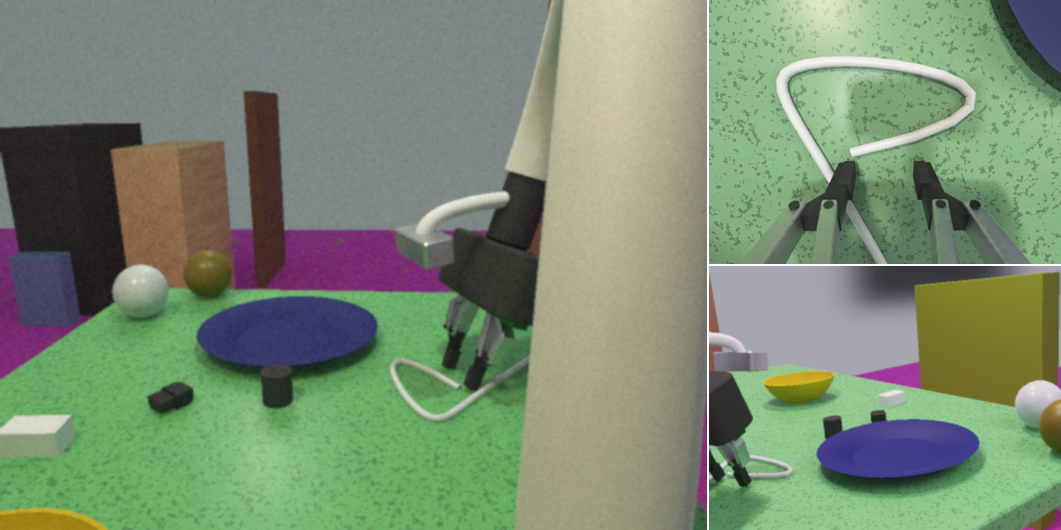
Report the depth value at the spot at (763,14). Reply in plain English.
Relative to the camera, the spot at (763,14) sits at a depth of 11.6 centimetres.
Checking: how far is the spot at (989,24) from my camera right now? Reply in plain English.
The distance from the camera to the spot at (989,24) comes out to 11.7 centimetres.
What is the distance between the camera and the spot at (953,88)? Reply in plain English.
Measured from the camera, the spot at (953,88) is 12.2 centimetres away.
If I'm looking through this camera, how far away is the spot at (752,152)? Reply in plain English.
The distance from the camera to the spot at (752,152) is 12.6 centimetres.
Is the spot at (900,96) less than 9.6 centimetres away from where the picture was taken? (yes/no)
no
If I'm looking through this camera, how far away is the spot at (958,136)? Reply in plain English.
The z-distance from the camera to the spot at (958,136) is 12.6 centimetres.
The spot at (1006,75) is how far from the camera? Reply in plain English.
The camera sees the spot at (1006,75) at a depth of 12.1 centimetres.
